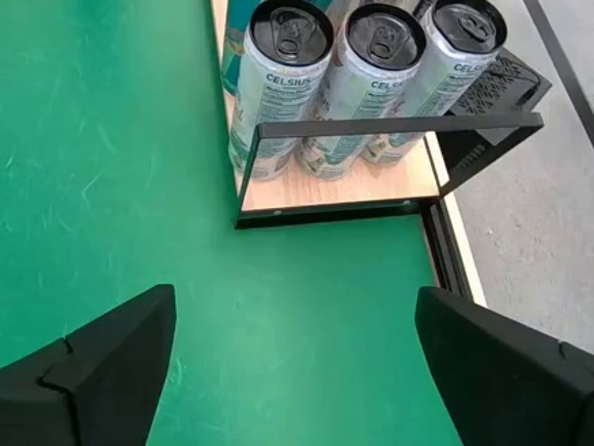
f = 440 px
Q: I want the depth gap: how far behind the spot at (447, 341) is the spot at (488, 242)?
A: The gap is 1387 mm.
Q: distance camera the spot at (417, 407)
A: Depth: 413 mm.
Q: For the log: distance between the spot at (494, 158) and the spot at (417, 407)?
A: About 230 mm apart.
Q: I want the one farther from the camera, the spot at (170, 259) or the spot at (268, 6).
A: The spot at (170, 259) is the farther one.
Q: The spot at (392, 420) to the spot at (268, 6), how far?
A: Straight line: 354 mm.
